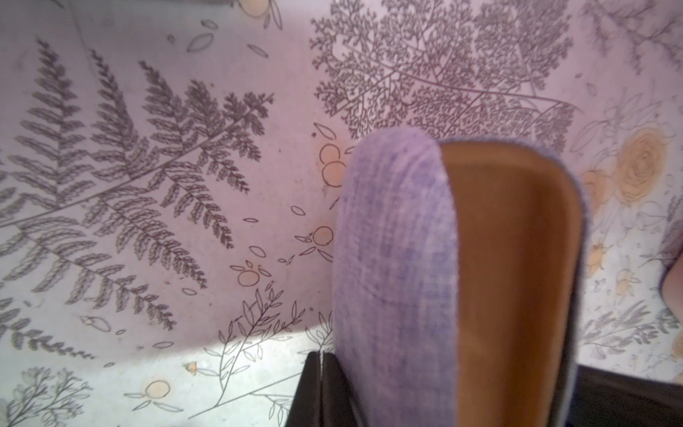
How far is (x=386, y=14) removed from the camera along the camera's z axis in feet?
0.312

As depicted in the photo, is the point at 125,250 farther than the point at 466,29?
No

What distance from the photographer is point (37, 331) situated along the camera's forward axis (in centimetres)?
7.9

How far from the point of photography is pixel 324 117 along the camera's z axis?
0.095 meters

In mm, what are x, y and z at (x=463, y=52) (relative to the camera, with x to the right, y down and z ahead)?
(50, -62, 107)

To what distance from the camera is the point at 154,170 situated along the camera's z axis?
8.1 cm

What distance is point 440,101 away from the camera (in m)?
0.108

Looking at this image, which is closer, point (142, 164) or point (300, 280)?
point (142, 164)

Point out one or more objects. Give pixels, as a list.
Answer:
- lavender shell [392,260]

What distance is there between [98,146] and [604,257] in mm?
254

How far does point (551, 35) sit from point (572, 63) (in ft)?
0.058

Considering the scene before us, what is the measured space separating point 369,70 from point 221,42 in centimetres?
5.3

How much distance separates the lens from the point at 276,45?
3.39 inches

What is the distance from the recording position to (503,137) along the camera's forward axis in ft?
0.393

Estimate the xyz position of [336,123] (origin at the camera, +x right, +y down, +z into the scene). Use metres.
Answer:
(-0.002, -0.032, 0.097)

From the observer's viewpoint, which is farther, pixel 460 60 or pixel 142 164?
pixel 460 60

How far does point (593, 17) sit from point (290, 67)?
0.141 metres

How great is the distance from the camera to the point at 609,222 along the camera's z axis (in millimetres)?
153
